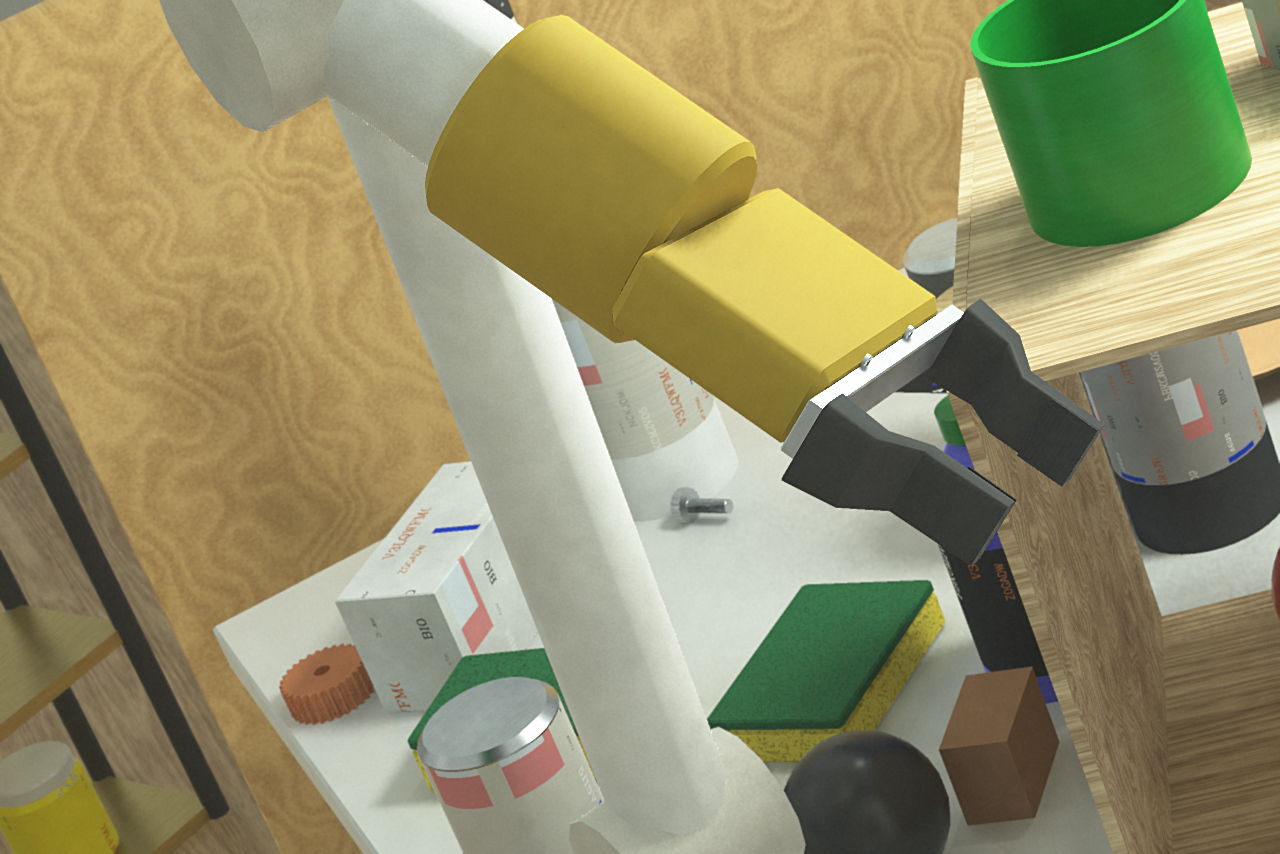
Query: width check, the gear vs 0.3 feet: is it wider
Result: No
Query: What's the range from the camera to the gear in feet? Answer in a sentence.
Result: The z-distance from the camera to the gear is 6.0 feet.
